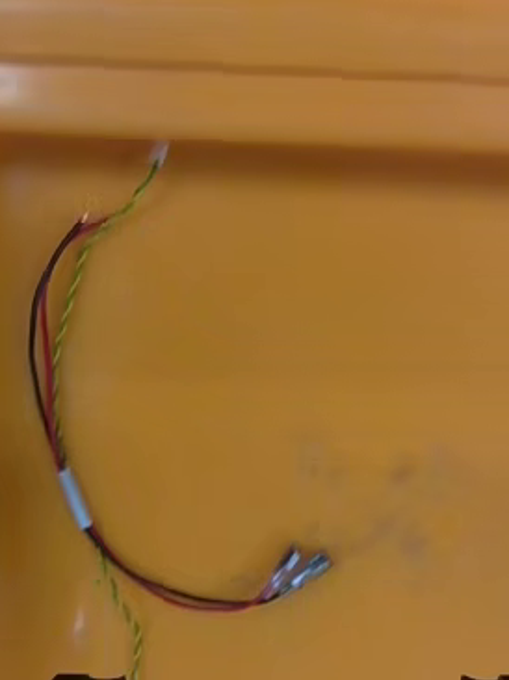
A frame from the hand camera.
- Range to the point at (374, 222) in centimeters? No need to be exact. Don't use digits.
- twenty-four centimetres
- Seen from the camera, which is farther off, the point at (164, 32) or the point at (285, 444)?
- the point at (285, 444)
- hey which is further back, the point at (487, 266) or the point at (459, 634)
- the point at (459, 634)
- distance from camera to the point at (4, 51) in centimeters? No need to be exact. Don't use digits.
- seventeen centimetres
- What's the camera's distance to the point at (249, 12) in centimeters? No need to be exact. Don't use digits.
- sixteen centimetres
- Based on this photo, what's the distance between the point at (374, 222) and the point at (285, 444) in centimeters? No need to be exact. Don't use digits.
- eight centimetres
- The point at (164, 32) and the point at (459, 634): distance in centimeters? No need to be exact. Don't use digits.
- twenty-four centimetres
